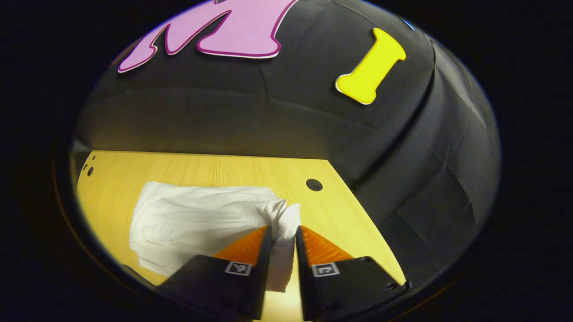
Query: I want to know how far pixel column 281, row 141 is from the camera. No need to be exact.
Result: Approx. 411 mm.
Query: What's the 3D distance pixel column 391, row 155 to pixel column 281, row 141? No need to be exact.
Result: Approx. 508 mm.
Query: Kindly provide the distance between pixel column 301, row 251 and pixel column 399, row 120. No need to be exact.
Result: Approx. 595 mm.
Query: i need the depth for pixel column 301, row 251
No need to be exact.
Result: Approx. 92 mm.
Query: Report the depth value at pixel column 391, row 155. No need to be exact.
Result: Approx. 528 mm.
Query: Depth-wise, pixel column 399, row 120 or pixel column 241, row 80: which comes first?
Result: Pixel column 241, row 80.
